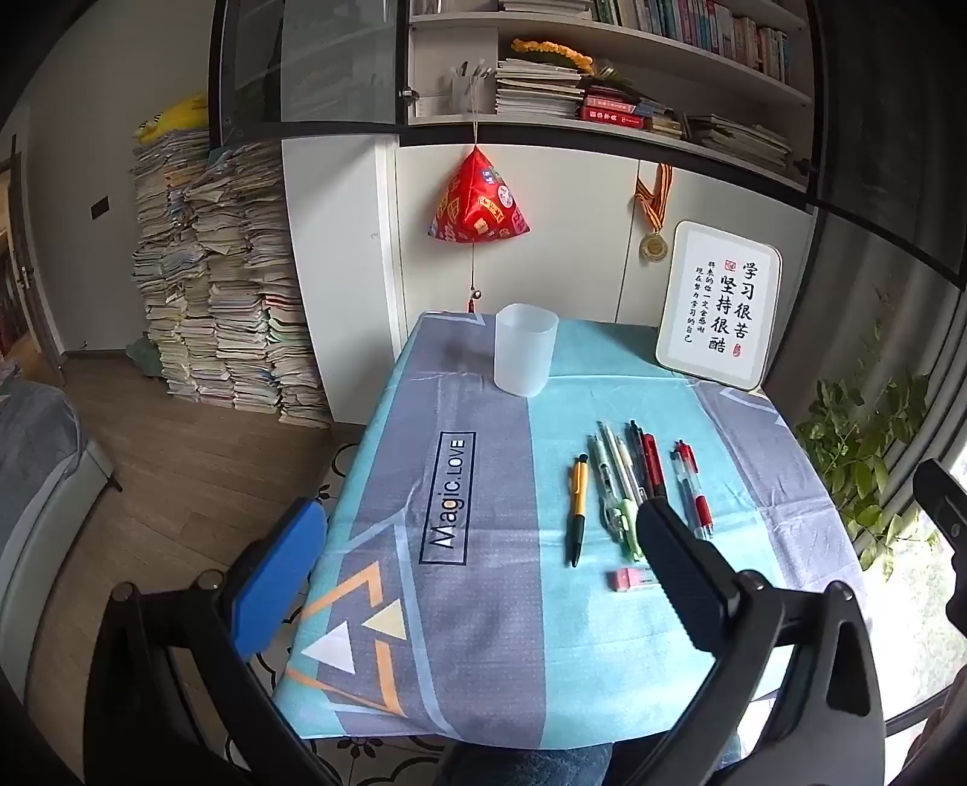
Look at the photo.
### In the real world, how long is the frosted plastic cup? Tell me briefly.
115mm end to end.

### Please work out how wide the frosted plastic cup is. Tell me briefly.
Approximately 70mm.

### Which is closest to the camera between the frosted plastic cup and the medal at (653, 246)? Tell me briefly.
Looks like the frosted plastic cup.

